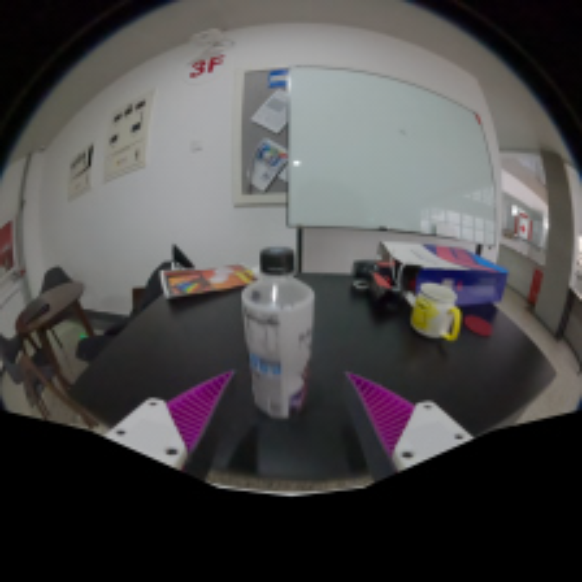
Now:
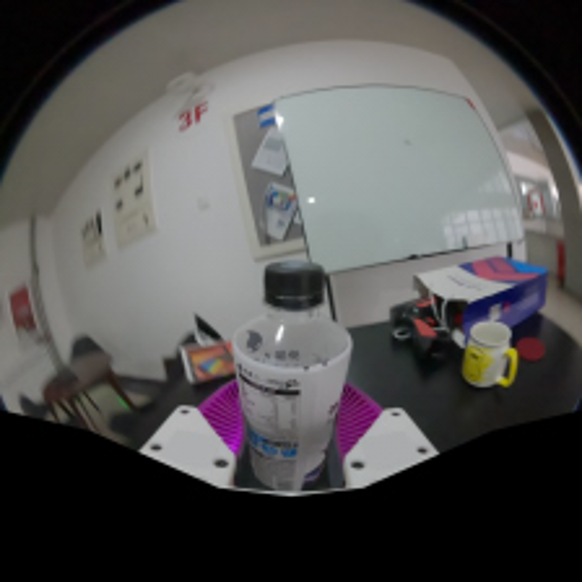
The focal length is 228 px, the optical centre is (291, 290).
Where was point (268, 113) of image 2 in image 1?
[280, 76]
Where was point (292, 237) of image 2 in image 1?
[274, 191]
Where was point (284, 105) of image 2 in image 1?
[297, 73]
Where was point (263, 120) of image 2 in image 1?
[273, 82]
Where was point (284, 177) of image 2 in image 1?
[279, 136]
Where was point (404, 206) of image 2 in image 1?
[384, 184]
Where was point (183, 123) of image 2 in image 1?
[195, 71]
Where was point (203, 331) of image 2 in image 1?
[178, 261]
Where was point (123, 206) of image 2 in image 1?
[117, 141]
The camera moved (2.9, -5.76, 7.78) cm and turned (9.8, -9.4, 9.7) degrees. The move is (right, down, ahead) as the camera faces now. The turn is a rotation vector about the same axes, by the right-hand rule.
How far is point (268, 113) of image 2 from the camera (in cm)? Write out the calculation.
In image 1: (280, 76)
Lens distortion: too large to triangulate
Depth ≈ 110.2 cm
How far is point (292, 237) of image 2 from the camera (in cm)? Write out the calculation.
In image 1: (274, 191)
Lens distortion: too large to triangulate
Depth ≈ 129.4 cm
